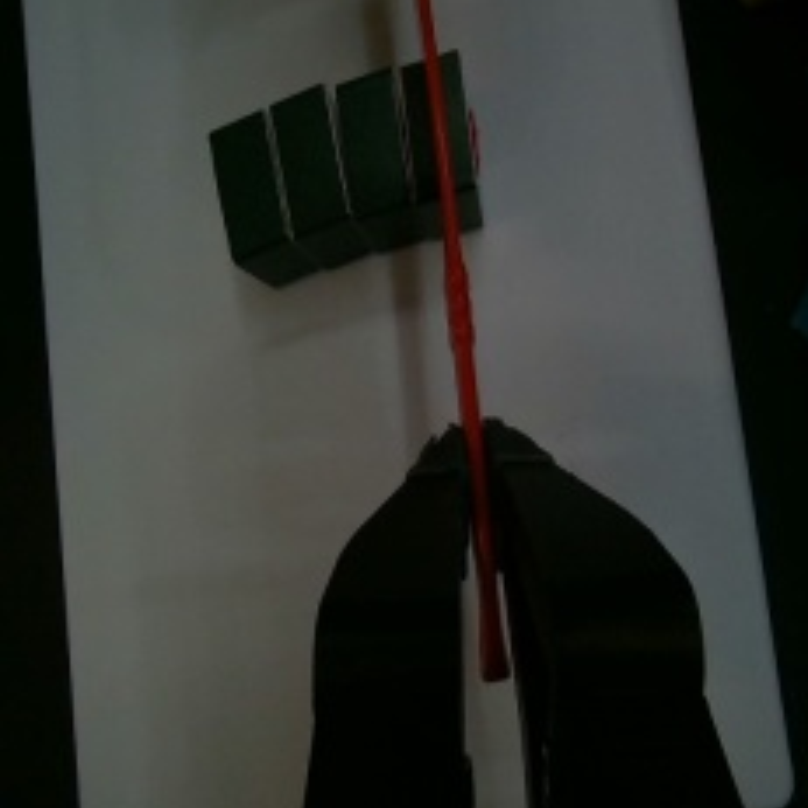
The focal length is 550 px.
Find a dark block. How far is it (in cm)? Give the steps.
Position in the image: (323, 222)
Opposite edges: (284, 188), (342, 172)
Apparent size = sqrt((342 - 284)**2 + (188 - 172)**2) = 60 px
Physical size ~ 2.0 cm
Depth = focal length * physical size / apparent size = 550 * 2.0 / 60 = 18.3 cm
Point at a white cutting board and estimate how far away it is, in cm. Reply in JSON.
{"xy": [222, 438], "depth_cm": 21.9}
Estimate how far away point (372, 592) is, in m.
0.08
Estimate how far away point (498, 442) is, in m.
0.12
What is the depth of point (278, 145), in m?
0.18
